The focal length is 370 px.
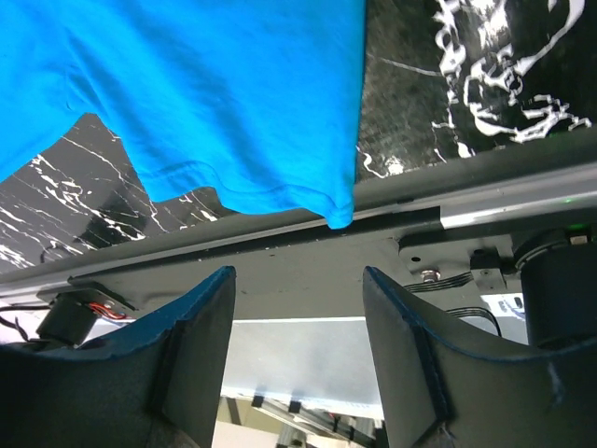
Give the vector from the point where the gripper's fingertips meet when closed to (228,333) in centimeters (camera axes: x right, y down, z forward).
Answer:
(-2.6, 2.0, -1.4)

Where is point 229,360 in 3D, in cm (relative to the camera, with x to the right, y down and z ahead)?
(-12.8, 23.2, 63.6)

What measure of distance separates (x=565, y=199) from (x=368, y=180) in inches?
4.11

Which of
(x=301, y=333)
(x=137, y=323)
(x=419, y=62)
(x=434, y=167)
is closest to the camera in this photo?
(x=137, y=323)

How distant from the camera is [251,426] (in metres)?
2.562

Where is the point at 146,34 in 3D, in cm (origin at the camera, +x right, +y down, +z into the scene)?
(-7.0, -8.8, 16.3)

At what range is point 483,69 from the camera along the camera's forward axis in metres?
0.149

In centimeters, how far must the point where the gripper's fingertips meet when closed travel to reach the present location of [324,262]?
15.0

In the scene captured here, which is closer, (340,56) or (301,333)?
(340,56)

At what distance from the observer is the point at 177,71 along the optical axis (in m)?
0.176

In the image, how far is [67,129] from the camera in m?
0.239

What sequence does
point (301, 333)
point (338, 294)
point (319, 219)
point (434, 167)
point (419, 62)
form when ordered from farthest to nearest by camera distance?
point (301, 333) > point (338, 294) > point (319, 219) > point (434, 167) > point (419, 62)

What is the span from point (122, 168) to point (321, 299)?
0.205 m

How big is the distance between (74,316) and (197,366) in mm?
524

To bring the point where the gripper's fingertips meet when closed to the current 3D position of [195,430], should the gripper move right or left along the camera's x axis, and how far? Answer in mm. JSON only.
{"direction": "left", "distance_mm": 27}

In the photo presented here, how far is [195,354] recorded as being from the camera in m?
0.095

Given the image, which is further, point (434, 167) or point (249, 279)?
point (249, 279)

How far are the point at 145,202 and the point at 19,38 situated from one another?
0.134 metres

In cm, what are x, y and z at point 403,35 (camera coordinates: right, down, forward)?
(4.1, -7.8, 14.7)

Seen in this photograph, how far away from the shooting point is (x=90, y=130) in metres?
0.241

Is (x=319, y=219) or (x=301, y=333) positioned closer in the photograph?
(x=319, y=219)

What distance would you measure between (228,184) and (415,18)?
5.21 inches

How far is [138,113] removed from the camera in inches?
7.99

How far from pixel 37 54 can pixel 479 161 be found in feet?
0.810

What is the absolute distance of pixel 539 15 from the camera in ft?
0.425

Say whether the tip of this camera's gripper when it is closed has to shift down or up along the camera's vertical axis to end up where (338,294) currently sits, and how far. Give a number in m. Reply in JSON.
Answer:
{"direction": "down", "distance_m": 0.041}

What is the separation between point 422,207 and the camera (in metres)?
0.240
